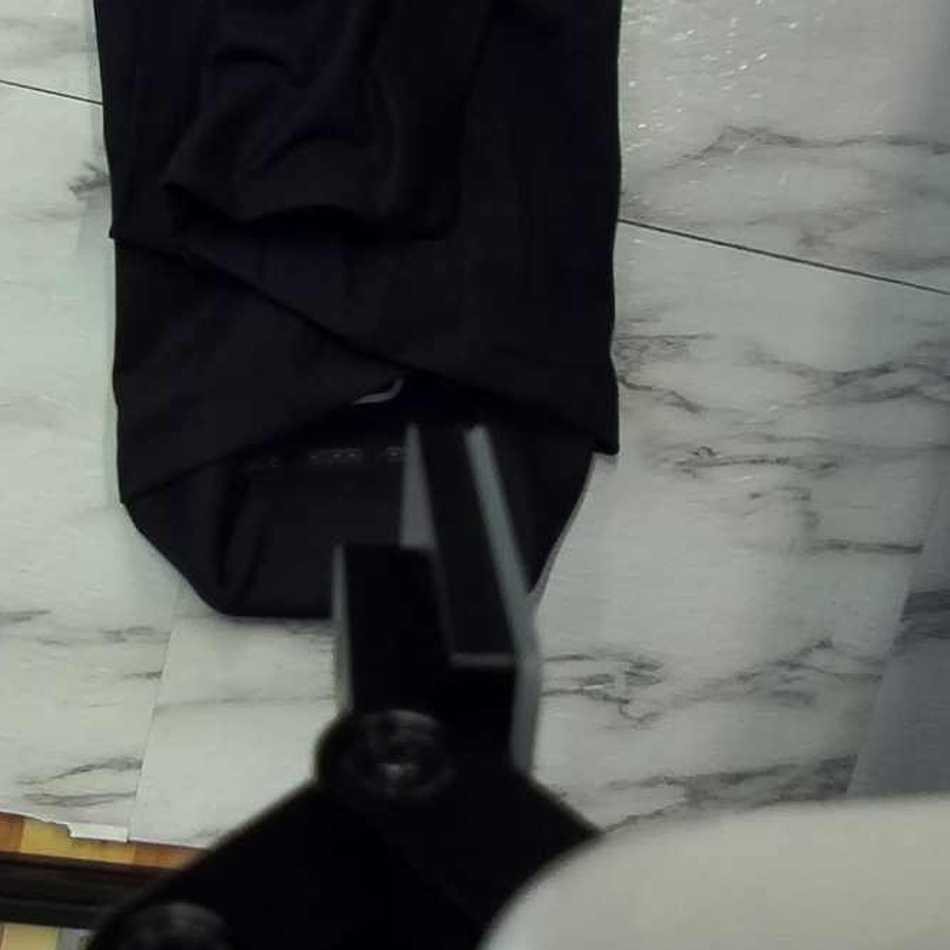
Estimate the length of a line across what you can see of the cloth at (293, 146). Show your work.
Physical span ≈ 18.6 cm
Opposite edges: (108, 146), (616, 146)
Apparent span = 616 - 108 = 508 px
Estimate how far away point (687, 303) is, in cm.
58.9
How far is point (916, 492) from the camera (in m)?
0.63
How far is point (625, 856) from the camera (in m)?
0.08
